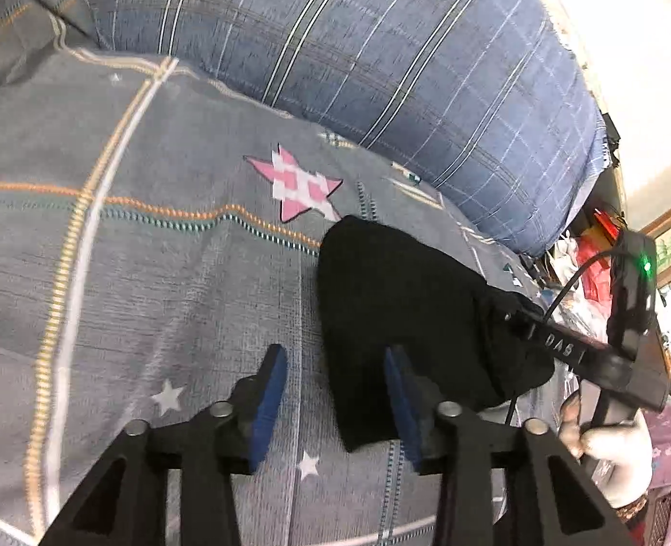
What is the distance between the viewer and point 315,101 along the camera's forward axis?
0.336m

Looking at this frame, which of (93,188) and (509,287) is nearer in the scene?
(93,188)

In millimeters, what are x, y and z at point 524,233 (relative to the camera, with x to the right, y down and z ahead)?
(462, -98, 619)

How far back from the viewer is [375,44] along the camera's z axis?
11.26 inches

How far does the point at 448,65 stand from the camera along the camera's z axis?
321mm

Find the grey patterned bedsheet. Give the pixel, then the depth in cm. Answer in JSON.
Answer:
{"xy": [145, 264], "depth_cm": 13.4}

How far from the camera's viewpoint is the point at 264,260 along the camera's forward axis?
7.30 inches

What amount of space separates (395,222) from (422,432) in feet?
0.865

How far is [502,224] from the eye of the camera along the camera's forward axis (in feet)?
1.912

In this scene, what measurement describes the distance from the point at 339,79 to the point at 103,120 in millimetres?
274

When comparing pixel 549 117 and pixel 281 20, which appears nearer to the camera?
pixel 281 20

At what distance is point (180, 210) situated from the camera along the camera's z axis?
16.4 cm

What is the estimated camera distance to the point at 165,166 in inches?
6.77

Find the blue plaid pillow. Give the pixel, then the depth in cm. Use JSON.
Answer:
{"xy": [387, 55], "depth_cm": 30.0}

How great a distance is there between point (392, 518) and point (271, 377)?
15.1 centimetres

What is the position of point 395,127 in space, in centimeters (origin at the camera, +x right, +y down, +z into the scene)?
(8.6, -20.8, 38.4)

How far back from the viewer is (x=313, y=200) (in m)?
0.245

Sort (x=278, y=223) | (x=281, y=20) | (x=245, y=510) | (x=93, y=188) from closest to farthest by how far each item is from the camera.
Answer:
(x=245, y=510), (x=93, y=188), (x=278, y=223), (x=281, y=20)

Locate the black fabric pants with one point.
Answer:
[415,327]

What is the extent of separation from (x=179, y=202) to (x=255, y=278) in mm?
70
